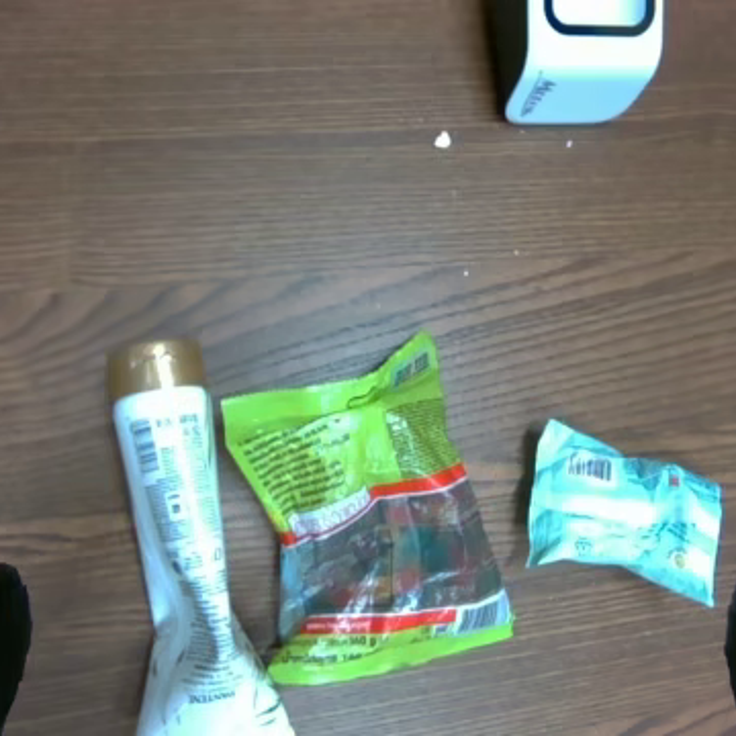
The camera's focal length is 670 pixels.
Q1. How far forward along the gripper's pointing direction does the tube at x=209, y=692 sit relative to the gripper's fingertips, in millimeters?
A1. approx. 134 mm

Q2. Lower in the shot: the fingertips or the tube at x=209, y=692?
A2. the tube at x=209, y=692

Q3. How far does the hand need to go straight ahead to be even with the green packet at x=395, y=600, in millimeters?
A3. approx. 186 mm

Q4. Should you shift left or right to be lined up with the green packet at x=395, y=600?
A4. right

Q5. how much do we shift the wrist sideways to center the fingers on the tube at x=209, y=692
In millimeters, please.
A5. left: 71 mm

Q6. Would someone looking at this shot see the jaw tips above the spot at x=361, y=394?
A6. no

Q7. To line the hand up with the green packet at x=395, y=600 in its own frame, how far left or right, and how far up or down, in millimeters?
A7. right: 14 mm, down: 186 mm

